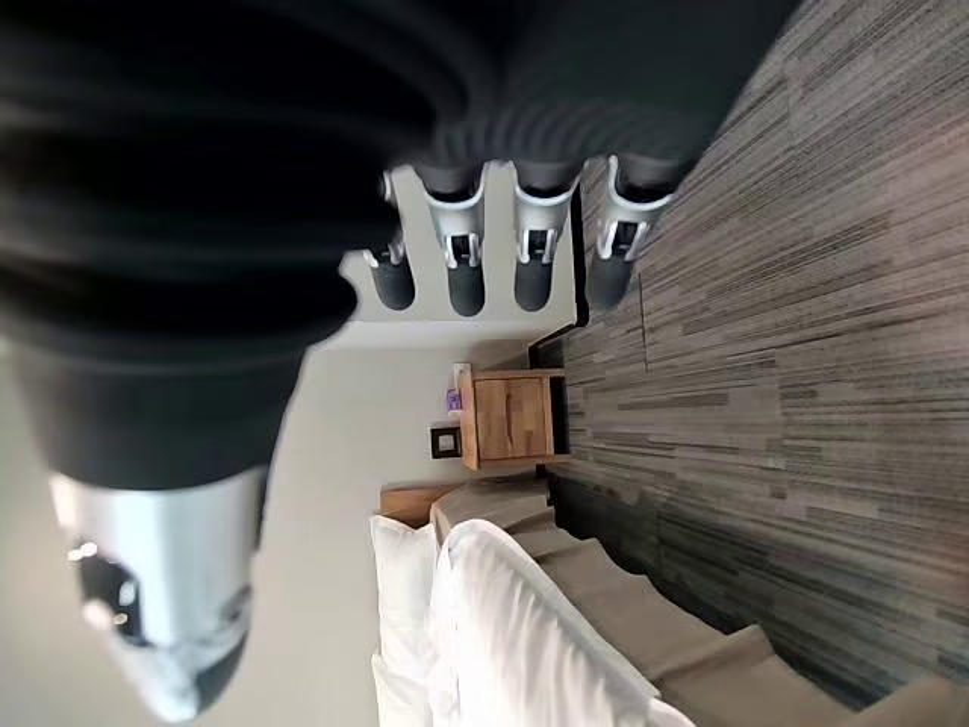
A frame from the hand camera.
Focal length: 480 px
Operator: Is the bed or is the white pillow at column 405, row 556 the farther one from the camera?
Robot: The white pillow.
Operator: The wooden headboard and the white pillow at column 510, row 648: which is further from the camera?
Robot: The wooden headboard.
